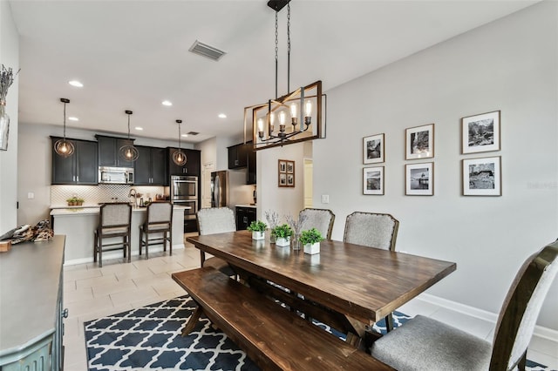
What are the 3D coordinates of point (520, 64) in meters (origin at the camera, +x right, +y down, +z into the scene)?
(2.12, -1.06, 2.27)

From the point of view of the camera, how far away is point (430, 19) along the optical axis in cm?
236

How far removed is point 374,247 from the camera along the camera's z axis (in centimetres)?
230

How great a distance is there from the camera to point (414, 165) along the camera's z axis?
2953 millimetres

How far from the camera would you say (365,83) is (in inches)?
135

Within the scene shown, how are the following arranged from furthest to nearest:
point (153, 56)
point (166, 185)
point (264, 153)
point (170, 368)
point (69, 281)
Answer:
point (166, 185)
point (264, 153)
point (69, 281)
point (153, 56)
point (170, 368)

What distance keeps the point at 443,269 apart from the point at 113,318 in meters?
2.93

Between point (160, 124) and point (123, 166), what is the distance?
1.82 meters

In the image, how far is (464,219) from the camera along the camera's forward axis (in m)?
2.57

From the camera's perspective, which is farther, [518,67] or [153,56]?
[153,56]

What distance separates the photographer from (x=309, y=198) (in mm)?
7055

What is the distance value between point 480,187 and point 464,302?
1.16m

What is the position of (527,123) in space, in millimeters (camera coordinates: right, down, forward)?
(2135, -535, 2227)

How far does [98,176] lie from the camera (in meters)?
6.46

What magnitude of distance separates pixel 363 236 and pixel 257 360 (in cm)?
154

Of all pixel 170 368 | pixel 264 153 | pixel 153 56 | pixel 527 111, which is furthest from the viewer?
pixel 264 153

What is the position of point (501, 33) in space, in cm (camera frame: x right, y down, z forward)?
(203, -139, 237)

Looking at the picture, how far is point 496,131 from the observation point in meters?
2.38

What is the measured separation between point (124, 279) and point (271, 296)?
8.09 feet

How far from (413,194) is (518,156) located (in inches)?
37.7

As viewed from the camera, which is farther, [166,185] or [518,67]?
[166,185]

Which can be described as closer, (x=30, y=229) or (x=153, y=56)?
(x=30, y=229)

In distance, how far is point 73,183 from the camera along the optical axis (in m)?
6.19
